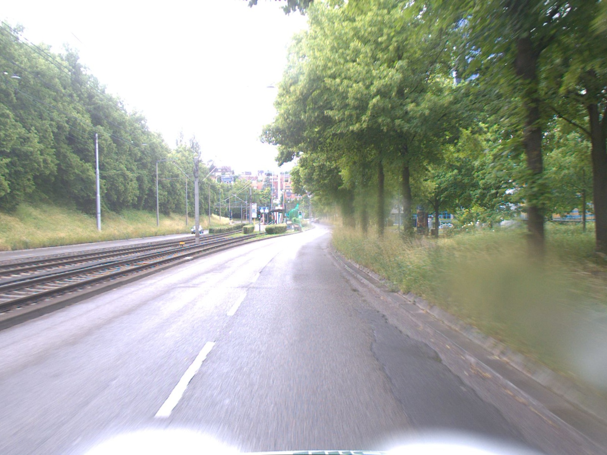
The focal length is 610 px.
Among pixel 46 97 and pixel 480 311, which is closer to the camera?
pixel 480 311

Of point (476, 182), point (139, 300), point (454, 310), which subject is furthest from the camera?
point (476, 182)

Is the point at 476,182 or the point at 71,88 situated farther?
the point at 71,88

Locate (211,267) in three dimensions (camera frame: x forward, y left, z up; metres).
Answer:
(22.91, 3.45, -1.41)

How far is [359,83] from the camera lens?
1695 cm

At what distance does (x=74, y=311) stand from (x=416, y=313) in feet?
20.2

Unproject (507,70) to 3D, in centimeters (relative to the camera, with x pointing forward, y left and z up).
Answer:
(982, -329, 241)

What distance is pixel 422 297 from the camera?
1177 cm

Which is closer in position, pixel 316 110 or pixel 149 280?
pixel 149 280

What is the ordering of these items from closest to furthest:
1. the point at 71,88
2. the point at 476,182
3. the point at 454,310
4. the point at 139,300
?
the point at 454,310
the point at 139,300
the point at 476,182
the point at 71,88

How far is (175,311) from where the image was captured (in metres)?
11.2

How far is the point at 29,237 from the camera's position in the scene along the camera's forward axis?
45.7 metres

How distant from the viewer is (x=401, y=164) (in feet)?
56.4

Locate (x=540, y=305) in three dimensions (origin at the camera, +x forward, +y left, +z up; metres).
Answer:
(7.50, -2.92, -0.92)

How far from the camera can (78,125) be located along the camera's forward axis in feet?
206

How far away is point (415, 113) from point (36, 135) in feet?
137

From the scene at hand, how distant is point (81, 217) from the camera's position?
6590 cm

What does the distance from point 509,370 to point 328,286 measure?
980 centimetres

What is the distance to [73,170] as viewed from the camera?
63.4 metres

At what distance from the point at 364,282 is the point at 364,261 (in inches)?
136

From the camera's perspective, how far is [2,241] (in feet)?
136

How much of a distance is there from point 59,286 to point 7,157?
36.9 meters

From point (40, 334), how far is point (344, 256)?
2069cm
